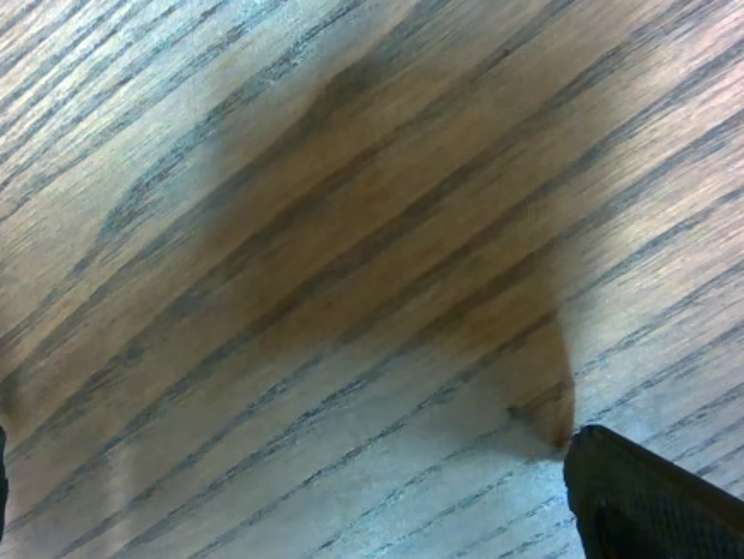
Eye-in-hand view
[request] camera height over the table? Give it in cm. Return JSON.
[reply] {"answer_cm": 9.0}
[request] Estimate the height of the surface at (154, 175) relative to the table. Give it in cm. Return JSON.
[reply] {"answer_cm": 0.0}
